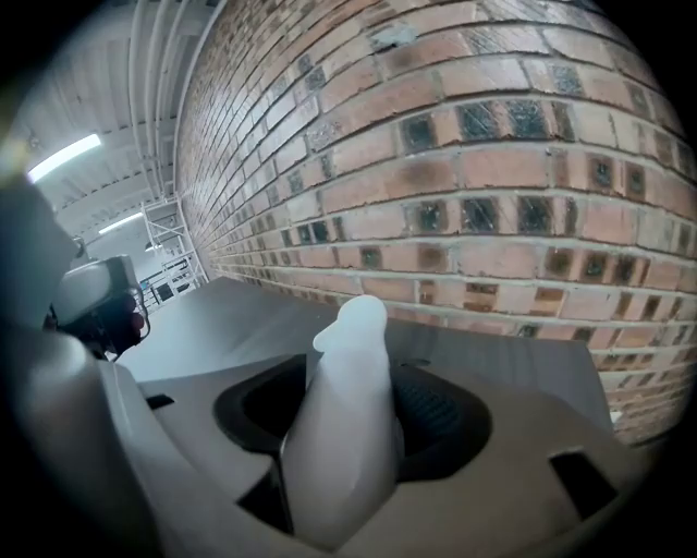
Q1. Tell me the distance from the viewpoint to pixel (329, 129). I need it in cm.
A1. 23.2

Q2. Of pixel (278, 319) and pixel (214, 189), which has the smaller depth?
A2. pixel (278, 319)

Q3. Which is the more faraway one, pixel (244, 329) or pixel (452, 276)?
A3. pixel (244, 329)

